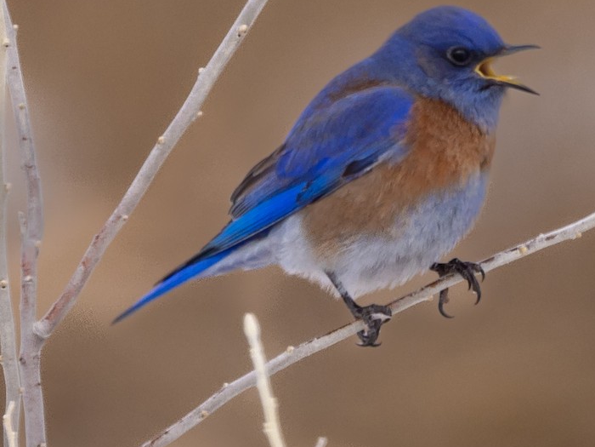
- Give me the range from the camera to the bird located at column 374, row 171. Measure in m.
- Roughly 0.604m.
